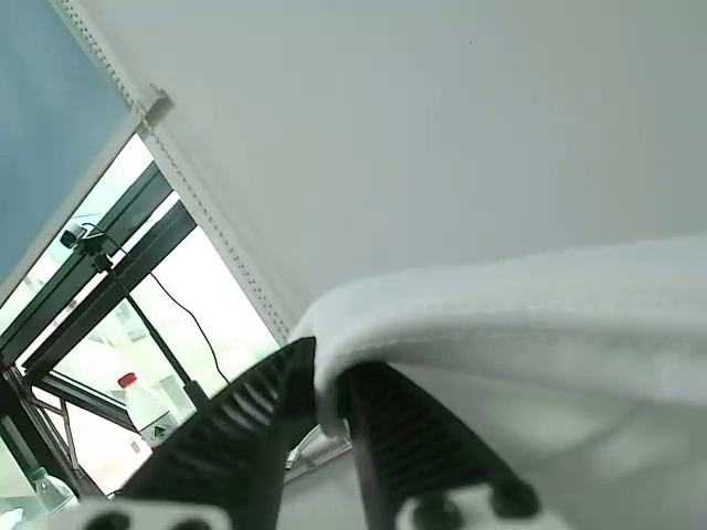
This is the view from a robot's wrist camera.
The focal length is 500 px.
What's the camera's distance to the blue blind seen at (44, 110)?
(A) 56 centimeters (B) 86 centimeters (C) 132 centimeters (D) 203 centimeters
B

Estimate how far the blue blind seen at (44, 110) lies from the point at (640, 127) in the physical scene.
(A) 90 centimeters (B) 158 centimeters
A

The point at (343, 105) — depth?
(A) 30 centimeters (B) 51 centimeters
B

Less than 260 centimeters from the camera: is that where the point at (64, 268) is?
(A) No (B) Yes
B

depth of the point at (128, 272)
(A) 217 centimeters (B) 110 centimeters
B

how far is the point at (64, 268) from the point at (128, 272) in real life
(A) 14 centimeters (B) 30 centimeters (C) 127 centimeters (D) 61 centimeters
A

